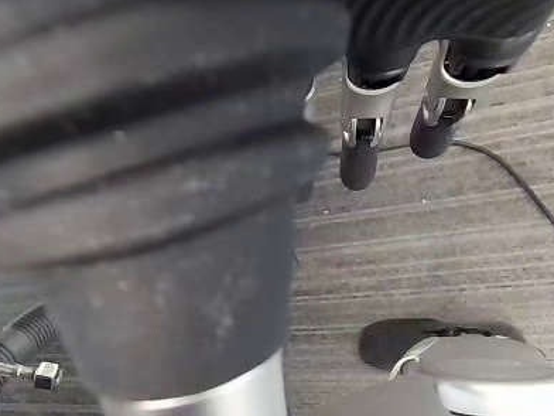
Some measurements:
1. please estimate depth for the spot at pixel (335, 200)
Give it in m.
Roughly 0.648 m
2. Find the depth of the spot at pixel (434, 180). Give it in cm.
Roughly 61.8 cm
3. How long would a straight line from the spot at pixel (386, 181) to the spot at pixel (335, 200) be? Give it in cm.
Roughly 7.3 cm
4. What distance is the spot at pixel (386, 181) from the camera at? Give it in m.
Roughly 0.635 m
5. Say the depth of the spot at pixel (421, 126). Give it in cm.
Roughly 18.5 cm
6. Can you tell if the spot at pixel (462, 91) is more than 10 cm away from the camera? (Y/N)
Y
